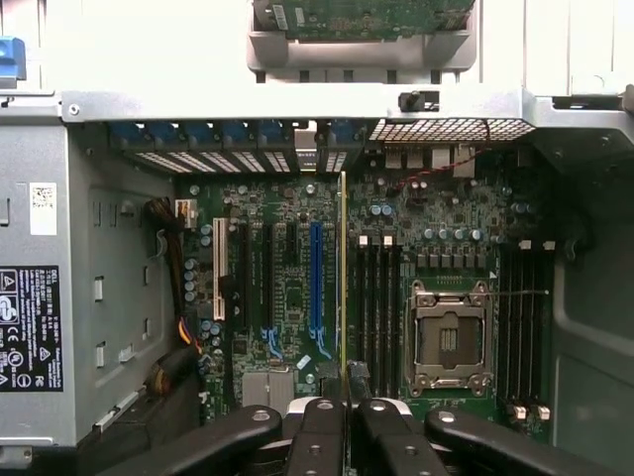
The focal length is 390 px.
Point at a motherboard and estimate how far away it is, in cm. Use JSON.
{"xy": [392, 267], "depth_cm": 33.7}
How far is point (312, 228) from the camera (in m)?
0.328
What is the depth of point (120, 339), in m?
0.246
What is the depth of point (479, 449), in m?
0.088
